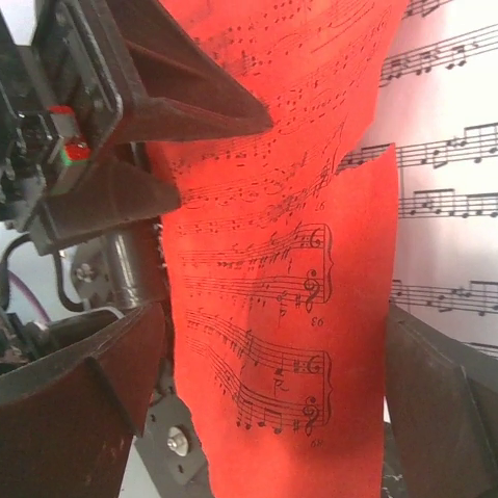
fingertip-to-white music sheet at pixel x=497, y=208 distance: 87mm
